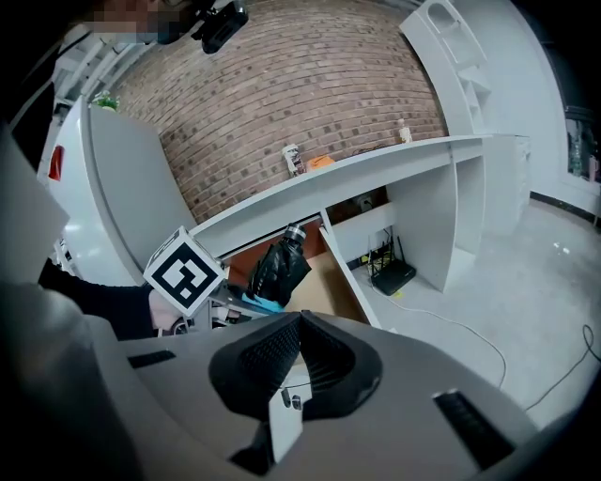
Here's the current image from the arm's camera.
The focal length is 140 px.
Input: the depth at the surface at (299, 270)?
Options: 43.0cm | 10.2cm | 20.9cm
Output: 20.9cm
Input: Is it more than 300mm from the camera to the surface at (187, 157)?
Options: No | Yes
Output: Yes
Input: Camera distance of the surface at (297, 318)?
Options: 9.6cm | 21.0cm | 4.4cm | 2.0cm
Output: 9.6cm
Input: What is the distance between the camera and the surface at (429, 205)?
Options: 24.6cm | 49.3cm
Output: 49.3cm
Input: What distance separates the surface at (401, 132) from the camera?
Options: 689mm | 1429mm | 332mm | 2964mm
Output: 689mm
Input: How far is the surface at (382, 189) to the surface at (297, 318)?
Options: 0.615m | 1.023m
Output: 1.023m
